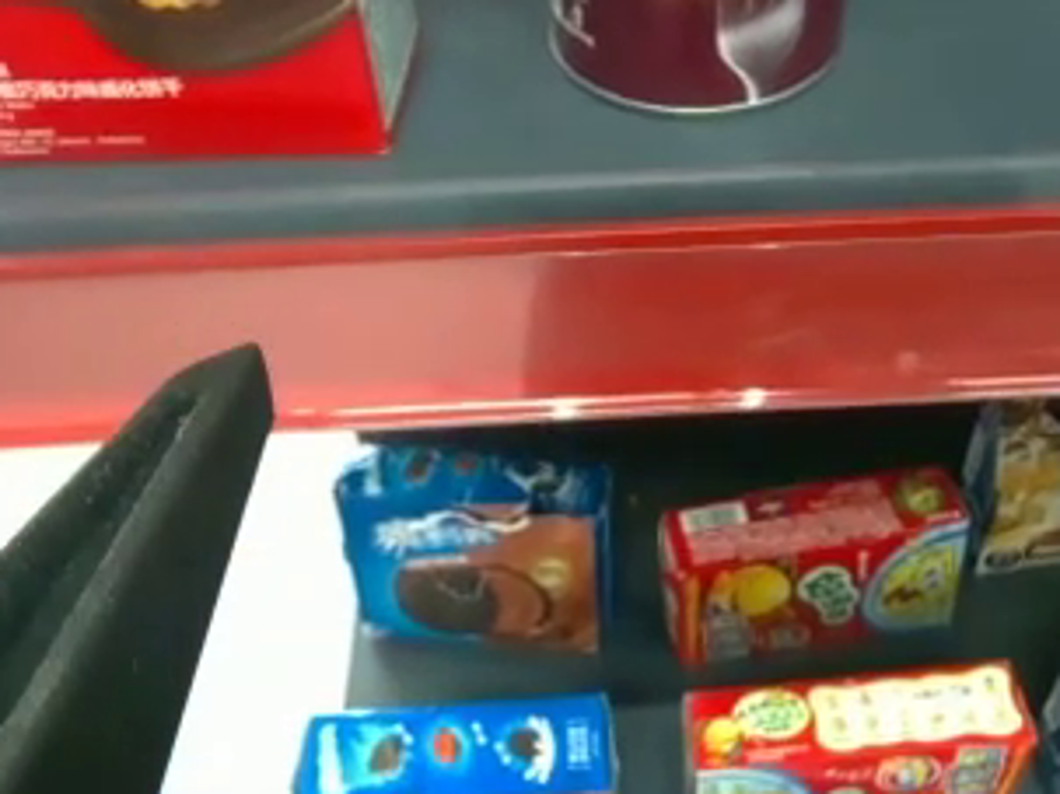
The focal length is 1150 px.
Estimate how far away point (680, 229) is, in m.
0.214
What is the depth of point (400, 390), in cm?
22.6
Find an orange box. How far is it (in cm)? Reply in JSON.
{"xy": [858, 757], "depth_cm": 47.3}
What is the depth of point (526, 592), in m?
0.559
